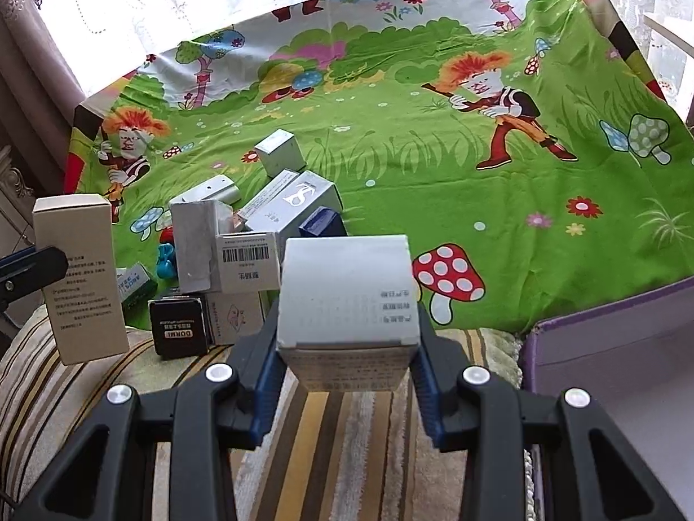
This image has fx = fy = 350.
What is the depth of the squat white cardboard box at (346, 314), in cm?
9.7
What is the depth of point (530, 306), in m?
0.224
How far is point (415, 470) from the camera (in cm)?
12.0
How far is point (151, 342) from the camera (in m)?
0.226
